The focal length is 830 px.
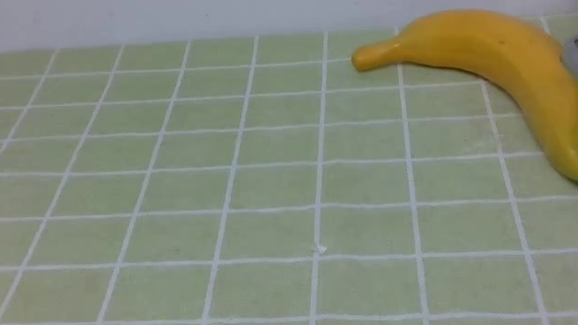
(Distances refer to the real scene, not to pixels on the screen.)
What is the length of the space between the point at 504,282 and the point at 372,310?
59 millimetres

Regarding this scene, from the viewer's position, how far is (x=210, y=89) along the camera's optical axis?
0.527m

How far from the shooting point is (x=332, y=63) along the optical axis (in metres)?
0.541

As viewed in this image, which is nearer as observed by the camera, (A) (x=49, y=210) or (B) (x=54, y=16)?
(A) (x=49, y=210)

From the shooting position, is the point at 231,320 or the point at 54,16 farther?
the point at 54,16

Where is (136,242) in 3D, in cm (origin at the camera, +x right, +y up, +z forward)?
(-7.5, -3.9, 40.6)

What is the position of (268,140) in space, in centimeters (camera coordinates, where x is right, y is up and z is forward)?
(-1.2, 1.2, 47.1)

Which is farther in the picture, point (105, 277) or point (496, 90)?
point (496, 90)

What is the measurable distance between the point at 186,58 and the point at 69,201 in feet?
0.527

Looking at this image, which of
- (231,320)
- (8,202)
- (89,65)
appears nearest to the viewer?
(231,320)

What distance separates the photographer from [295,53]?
55.7 cm

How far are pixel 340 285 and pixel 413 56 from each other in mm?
204

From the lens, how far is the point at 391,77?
518 millimetres

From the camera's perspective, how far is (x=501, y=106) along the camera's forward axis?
480 millimetres

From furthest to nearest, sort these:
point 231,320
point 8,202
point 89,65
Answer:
1. point 89,65
2. point 8,202
3. point 231,320

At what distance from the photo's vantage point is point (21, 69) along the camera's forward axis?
567 millimetres

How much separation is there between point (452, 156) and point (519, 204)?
5.1 cm

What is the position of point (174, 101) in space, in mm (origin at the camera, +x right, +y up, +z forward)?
(-71, 38, 518)

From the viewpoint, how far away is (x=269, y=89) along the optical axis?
0.521 metres

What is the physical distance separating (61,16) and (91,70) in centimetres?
4.8

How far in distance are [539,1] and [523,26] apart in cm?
8.7

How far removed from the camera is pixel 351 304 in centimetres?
35.9

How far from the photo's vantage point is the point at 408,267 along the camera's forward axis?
375 mm
